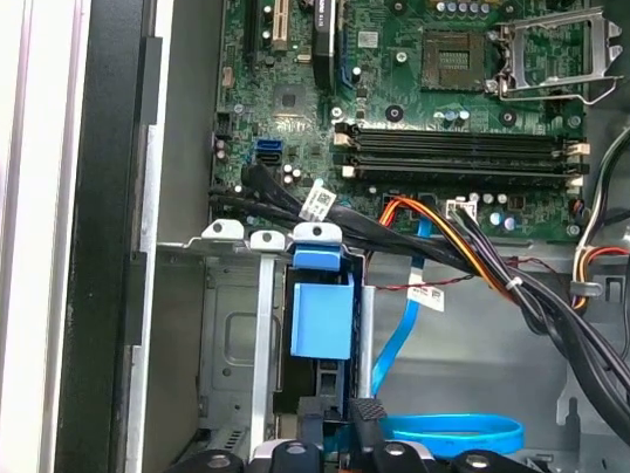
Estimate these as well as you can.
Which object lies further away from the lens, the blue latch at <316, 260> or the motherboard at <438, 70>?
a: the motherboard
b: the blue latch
a
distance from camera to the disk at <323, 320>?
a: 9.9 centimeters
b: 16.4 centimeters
b
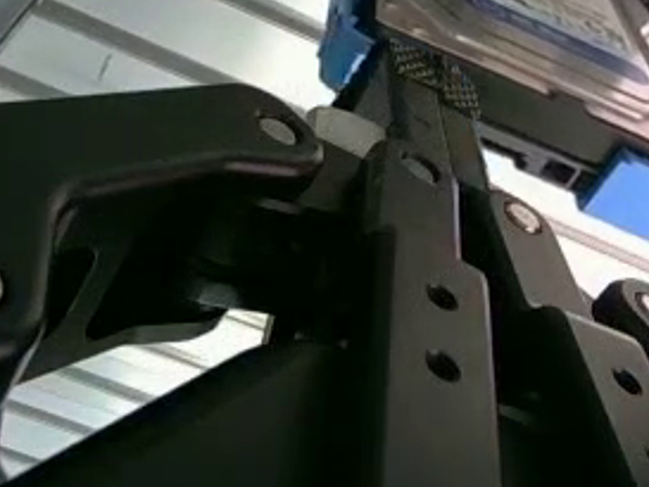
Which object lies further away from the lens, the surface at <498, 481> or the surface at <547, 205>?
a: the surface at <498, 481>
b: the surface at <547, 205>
b
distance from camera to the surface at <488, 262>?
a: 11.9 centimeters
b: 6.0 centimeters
a
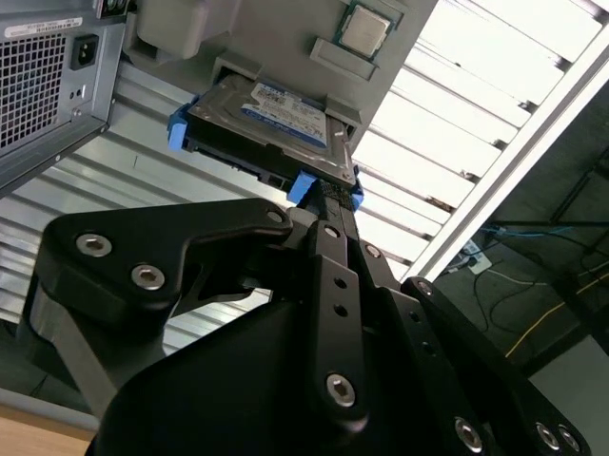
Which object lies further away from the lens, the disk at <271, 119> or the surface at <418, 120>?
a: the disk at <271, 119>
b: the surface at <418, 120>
b
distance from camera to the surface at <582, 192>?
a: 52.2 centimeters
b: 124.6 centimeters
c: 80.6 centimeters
b
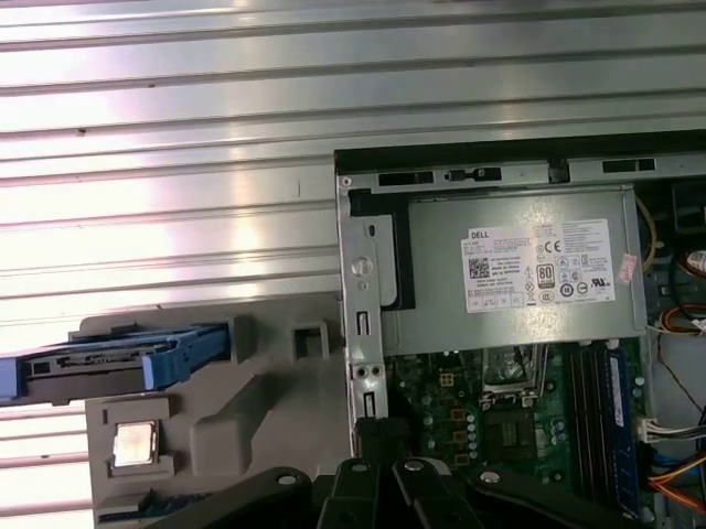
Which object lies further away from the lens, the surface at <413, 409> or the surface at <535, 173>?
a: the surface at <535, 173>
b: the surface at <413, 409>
b
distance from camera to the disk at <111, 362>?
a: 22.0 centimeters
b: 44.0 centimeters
a
